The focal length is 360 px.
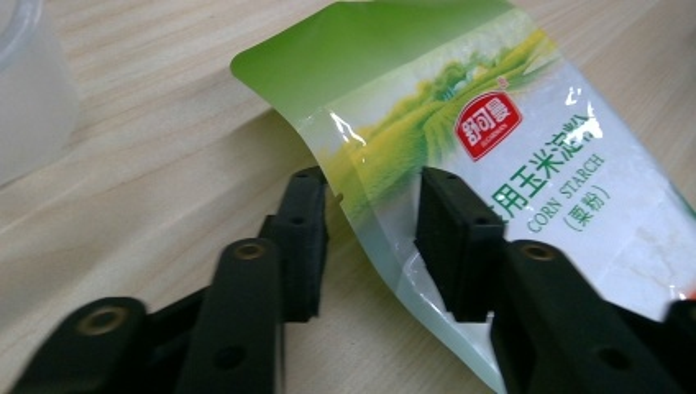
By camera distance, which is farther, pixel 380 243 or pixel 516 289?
pixel 380 243

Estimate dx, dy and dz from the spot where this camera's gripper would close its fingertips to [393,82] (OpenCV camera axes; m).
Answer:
(0.004, -0.038, 0.001)

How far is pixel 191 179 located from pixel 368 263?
0.219 feet

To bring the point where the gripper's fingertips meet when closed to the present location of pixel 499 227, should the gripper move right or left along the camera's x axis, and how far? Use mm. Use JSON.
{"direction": "right", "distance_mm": 22}

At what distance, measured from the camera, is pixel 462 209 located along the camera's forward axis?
81mm

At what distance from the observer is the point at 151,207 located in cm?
10.9

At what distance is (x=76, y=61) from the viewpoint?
0.112m

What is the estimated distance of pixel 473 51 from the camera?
0.477 feet

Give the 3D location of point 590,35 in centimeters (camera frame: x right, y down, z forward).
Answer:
(14.8, -9.9, 21.5)

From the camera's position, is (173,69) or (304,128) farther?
(173,69)

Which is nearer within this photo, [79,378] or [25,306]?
[79,378]

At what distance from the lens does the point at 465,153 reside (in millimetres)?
121

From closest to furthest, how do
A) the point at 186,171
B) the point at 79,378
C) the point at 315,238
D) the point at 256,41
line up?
1. the point at 79,378
2. the point at 315,238
3. the point at 186,171
4. the point at 256,41

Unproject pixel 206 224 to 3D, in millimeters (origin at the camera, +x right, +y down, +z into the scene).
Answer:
(-45, 9, 114)

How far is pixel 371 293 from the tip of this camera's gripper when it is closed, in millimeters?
36

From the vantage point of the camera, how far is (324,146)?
0.318 feet

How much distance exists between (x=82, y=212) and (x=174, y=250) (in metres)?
0.027

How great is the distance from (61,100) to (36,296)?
52 millimetres

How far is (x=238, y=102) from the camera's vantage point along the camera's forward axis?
0.418 feet

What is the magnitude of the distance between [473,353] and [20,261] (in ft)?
0.414

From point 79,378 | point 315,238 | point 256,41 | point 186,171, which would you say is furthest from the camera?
point 256,41

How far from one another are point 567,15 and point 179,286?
25.0cm

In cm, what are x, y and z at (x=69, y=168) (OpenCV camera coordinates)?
(-8.2, -0.9, 10.4)

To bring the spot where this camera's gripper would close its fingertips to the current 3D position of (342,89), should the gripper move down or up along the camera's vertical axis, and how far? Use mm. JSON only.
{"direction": "up", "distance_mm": 33}

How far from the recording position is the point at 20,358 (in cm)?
9.0

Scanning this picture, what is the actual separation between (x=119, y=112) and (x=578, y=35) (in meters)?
0.243

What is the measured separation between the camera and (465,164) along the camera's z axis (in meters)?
0.117
